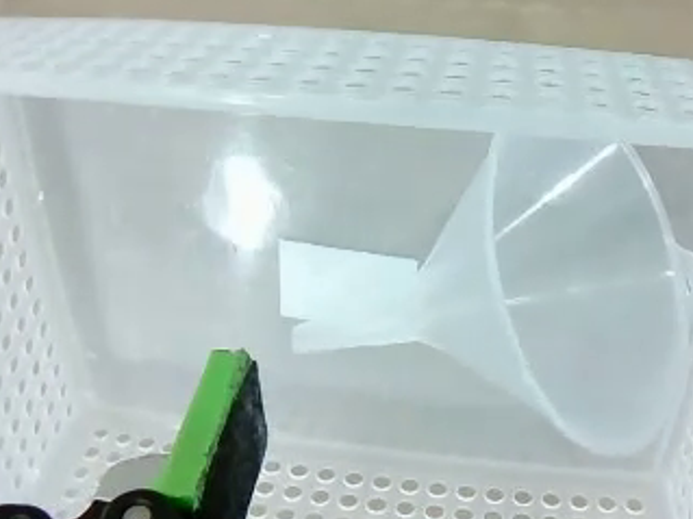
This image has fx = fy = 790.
The surface at x=639, y=224 is how far from the surface at x=631, y=337? Measure in cm. A rough figure will do. Number only.
=> 5
How far is it from the basket at x=344, y=59 over to the funnel at x=570, y=289? Measure in cm. A rough figure will do. Number only.
=> 12
Less than 50 cm from the camera: is that where the basket at x=344, y=59 is?
=> Yes
How far does the camera sit from the surface at x=483, y=413? Measure in cm. A rough figure will do. Number only.
=> 31
Along the viewing direction, how far away is the surface at x=68, y=51? Measure in cm. A rough figure will do. Number only.
=> 21
How far is the funnel at x=570, y=289 from me, looking through this camera? Measure in cm. A rough figure will do. Number only.
=> 27
So how far away from us is the surface at x=85, y=16 in this picture? Measure in cm. A rough figure will do. Number only.
=> 25
Is the surface at x=276, y=64 farther from the camera than the surface at x=631, y=337, or is it the other way around?
=> surface at x=631, y=337
